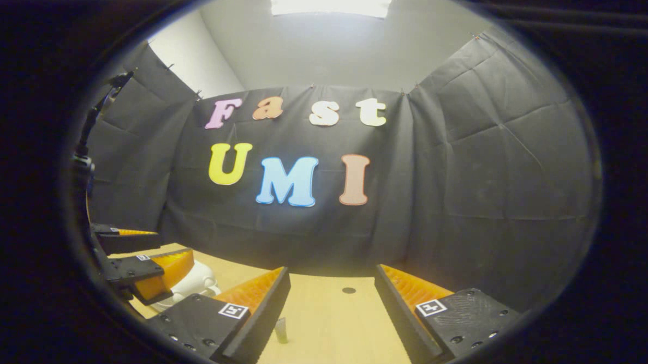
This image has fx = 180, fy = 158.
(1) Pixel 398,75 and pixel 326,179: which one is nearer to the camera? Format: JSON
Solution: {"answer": "pixel 326,179"}
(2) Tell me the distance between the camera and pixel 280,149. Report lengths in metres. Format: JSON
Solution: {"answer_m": 0.979}
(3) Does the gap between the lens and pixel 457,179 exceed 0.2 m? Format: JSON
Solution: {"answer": true}
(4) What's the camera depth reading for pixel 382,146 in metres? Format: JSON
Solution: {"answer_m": 0.956}
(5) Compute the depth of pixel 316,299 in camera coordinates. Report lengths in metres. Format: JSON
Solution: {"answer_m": 0.464}
